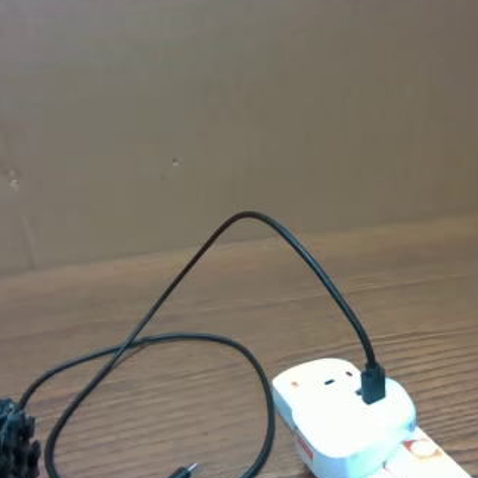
(1) Find the left/right offset of the white adapter near (348, 433) relative to the tips of the gripper.
Solution: 4.0 cm to the right.
(2) From the fingertips, how far forward (along the gripper axis) is the white adapter near (348, 433)?
Solution: 12.8 cm.
(3) In the end effector frame, what up/down move lines me up with the white adapter near (348, 433)?
Solution: 12.9 cm down.
